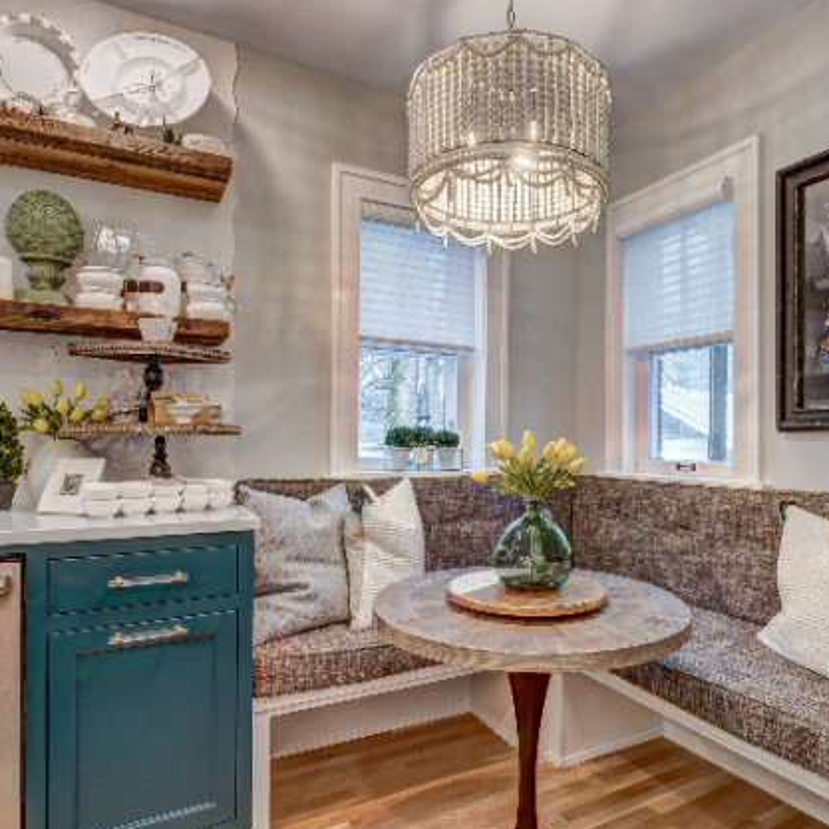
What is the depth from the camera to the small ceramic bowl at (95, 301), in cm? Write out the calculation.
Edge pixels: (73, 298), (123, 301)
Physical size across the line of sight ~ 16.4 cm
Size in the image = sqrt((123 - 73)**2 + (301 - 298)**2) = 50 px
Focal length ~ 670 px
Distance = focal length * physical size / size in the image = 670 * 16.4 / 50 = 219.8 cm
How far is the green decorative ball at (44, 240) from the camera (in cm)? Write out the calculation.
Edge pixels: (44, 190), (44, 303)
Physical size across the line of sight ~ 37.3 cm
Size in the image = 303 - 190 = 113 px
Distance = focal length * physical size / size in the image = 670 * 37.3 / 113 = 221.2 cm
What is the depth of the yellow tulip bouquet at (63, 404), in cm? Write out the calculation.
Edge pixels: (21, 406), (108, 406)
Physical size across the line of sight ~ 28.4 cm
Size in the image = 108 - 21 = 87 px
Distance = focal length * physical size / size in the image = 670 * 28.4 / 87 = 218.7 cm
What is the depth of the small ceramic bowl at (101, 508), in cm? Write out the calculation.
Edge pixels: (82, 508), (120, 508)
Physical size across the line of sight ~ 10.8 cm
Size in the image = 120 - 82 = 38 px
Distance = focal length * physical size / size in the image = 670 * 10.8 / 38 = 190.4 cm
